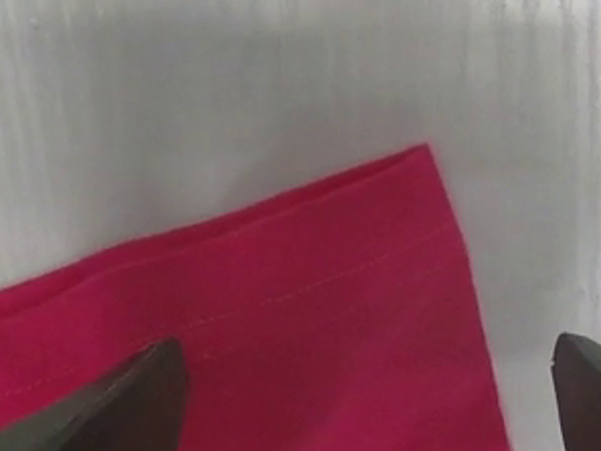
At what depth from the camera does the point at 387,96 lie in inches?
5.79

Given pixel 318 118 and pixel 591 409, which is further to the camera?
pixel 318 118

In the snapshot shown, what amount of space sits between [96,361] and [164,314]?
0.69 inches

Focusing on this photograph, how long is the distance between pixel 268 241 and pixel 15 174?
5.1 centimetres

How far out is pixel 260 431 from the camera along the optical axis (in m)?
0.164

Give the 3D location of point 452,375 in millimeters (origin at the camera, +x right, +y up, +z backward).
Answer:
(31, -31, -160)

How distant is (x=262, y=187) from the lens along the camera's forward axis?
0.509ft

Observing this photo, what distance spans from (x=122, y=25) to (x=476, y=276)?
0.082m

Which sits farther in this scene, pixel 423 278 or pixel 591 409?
pixel 423 278

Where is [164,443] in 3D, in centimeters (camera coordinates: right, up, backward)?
(-2.4, -3.8, -14.0)

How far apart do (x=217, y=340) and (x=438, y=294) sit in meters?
0.046

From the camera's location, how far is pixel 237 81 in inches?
5.89

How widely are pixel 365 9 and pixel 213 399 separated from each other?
0.083 meters

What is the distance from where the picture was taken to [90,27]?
0.150 metres

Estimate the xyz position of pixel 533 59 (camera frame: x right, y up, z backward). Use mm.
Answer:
(42, 30, -142)

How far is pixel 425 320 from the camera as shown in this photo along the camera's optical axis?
0.157 metres

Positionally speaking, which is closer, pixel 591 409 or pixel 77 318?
pixel 591 409

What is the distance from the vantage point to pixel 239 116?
0.497ft

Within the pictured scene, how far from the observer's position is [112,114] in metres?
0.154

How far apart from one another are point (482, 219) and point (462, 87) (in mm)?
26

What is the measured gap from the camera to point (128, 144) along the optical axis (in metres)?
0.156
